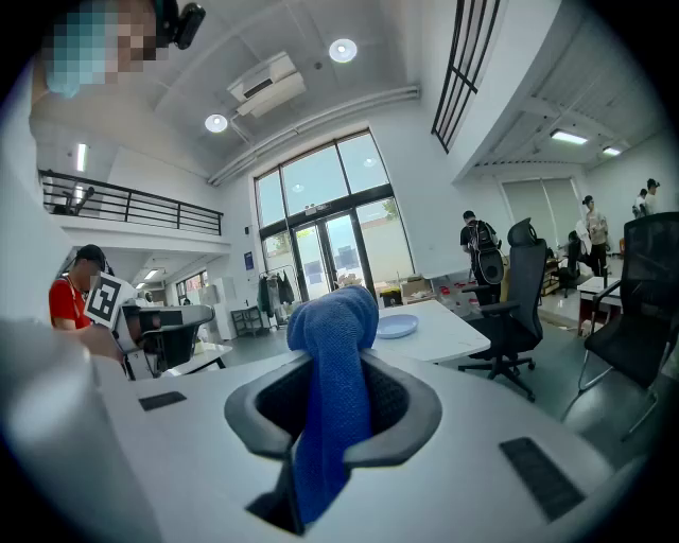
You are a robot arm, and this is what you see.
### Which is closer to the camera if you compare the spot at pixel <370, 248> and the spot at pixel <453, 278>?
the spot at pixel <453, 278>

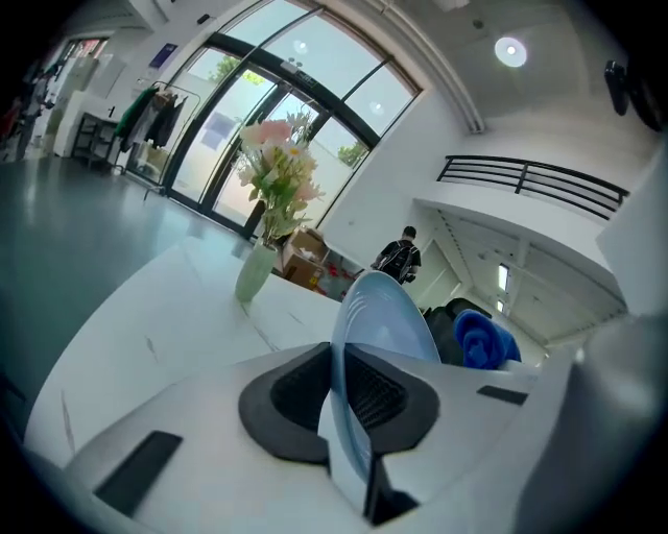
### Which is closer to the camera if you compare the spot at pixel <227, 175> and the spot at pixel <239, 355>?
the spot at pixel <239, 355>

